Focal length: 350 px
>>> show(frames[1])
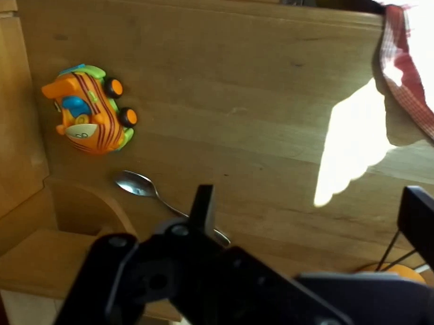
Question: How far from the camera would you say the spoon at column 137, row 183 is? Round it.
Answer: About 54cm.

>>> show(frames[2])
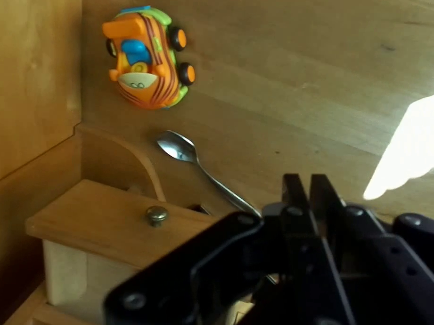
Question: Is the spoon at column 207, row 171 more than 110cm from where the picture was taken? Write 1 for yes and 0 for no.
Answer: 0

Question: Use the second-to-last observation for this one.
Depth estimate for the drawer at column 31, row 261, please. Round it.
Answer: About 37cm.

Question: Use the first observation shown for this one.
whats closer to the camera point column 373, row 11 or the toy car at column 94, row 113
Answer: Point column 373, row 11.

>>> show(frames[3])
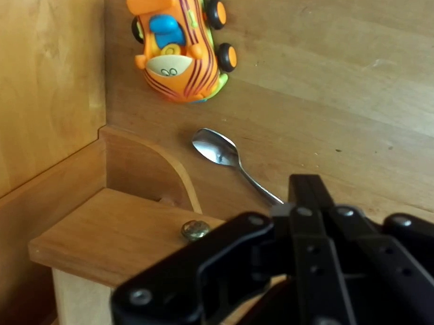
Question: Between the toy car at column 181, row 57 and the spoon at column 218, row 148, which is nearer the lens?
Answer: The toy car.

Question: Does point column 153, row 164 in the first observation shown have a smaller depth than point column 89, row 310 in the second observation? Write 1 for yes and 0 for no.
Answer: 0

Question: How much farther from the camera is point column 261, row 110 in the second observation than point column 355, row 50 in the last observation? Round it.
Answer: 12cm.

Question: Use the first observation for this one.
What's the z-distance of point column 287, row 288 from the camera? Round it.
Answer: About 8cm.

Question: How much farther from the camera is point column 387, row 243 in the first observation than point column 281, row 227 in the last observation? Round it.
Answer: 37cm.

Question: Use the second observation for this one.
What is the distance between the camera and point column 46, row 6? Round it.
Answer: About 40cm.

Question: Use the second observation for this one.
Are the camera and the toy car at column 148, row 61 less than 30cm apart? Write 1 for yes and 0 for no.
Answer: 0

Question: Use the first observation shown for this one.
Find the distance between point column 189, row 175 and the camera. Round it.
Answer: About 52cm.

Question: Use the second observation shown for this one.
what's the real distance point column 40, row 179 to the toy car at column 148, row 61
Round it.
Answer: About 22cm.

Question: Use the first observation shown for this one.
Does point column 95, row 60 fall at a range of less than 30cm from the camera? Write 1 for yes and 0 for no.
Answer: 0

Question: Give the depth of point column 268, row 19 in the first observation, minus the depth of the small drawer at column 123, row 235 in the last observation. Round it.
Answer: 15cm.

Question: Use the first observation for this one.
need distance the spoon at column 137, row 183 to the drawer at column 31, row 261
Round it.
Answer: About 19cm.

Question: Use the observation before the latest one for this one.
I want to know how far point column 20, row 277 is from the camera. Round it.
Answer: About 50cm.

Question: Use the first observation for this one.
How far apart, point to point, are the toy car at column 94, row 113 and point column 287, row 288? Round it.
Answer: About 42cm.

